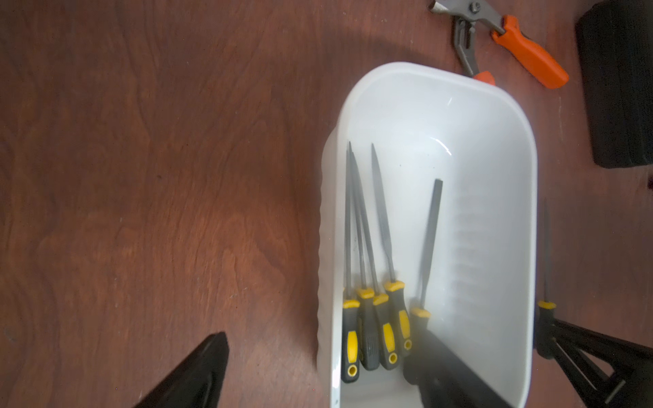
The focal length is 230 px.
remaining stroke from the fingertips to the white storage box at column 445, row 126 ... 16.5cm
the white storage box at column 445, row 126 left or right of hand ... Right
